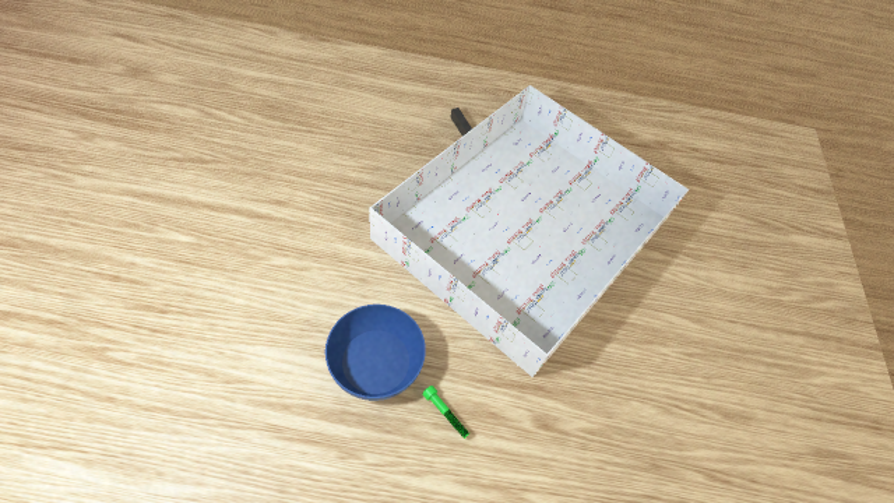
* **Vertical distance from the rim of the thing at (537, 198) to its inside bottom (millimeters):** 66
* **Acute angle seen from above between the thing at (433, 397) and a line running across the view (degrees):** 49
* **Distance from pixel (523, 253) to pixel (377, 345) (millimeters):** 231
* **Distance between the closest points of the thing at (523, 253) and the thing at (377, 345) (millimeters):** 59
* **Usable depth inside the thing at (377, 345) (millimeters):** 37
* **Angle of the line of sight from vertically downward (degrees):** 33
